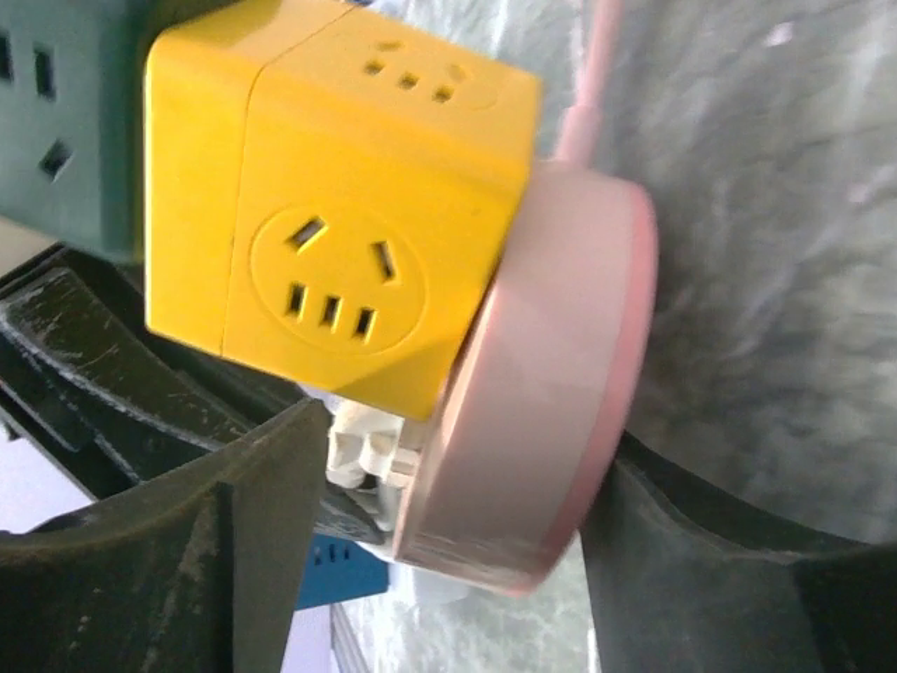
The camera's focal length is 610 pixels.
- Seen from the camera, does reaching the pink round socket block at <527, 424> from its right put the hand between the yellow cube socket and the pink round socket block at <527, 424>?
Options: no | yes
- no
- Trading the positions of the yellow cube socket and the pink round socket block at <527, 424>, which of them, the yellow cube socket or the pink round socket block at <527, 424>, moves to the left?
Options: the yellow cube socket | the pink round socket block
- the pink round socket block
